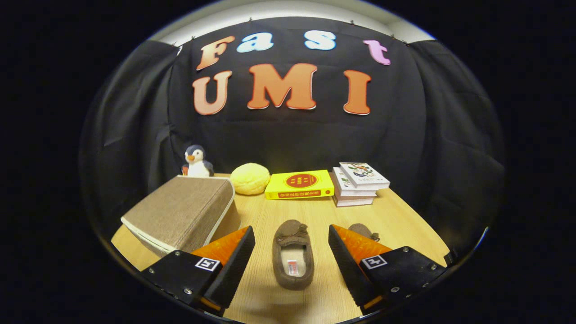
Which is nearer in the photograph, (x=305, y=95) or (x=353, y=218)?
(x=353, y=218)

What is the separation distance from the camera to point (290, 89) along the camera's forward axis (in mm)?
667

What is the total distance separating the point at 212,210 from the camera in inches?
10.06

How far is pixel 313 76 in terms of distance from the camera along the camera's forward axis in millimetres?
638

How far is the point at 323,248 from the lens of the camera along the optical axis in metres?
0.323

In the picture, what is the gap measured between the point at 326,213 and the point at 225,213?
32.9 centimetres

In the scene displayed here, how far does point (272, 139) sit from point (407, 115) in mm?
878

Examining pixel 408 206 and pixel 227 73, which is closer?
pixel 408 206

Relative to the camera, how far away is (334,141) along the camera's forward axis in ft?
2.526

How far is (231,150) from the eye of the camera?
806 millimetres

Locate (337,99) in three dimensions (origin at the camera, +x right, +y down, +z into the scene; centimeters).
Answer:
(24.0, -41.7, 68.5)

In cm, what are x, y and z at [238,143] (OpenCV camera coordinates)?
(-30.7, -15.9, 79.0)

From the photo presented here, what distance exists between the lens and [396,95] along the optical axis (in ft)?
2.097

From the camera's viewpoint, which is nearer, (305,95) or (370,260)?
(370,260)

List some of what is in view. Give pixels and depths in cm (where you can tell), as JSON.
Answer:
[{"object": "storage box", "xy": [182, 212], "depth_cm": 20.9}, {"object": "yellow book", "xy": [299, 183], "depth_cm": 58.1}, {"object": "brown slipper", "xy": [292, 252]}, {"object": "round yellow cushion", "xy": [249, 178], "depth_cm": 54.1}, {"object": "desk", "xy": [269, 216], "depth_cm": 45.9}, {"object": "small toy penguin", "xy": [197, 162], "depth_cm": 55.9}]

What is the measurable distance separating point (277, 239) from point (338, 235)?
23.2 cm

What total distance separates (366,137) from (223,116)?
0.826 metres

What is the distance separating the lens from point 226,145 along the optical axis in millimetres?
798
